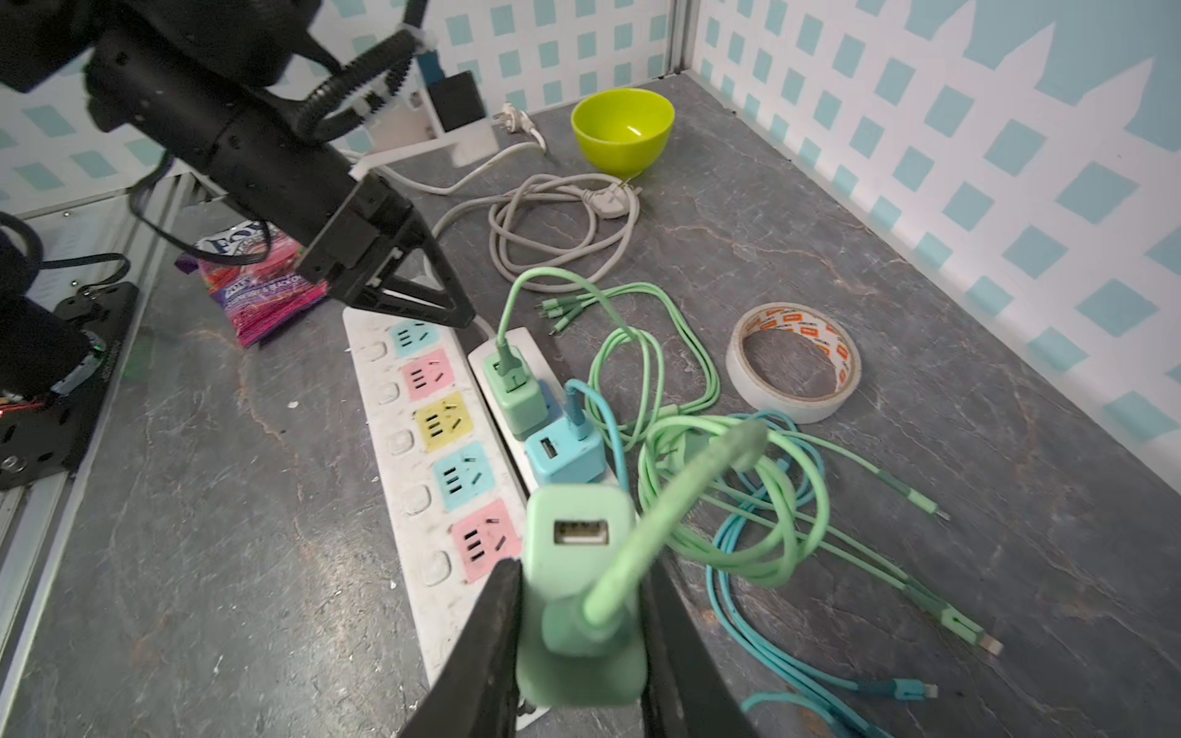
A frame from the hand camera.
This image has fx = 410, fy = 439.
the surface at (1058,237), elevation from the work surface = 5.4 centimeters.
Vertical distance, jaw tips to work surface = 17.8 centimeters.
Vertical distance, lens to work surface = 28.5 centimeters.
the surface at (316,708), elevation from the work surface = 0.0 centimeters.
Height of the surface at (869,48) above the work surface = 10.1 centimeters.
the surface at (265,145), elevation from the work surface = 17.8 centimeters.
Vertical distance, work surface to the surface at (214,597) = 0.0 centimeters.
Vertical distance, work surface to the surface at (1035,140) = 9.8 centimeters.
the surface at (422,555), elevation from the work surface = 3.0 centimeters.
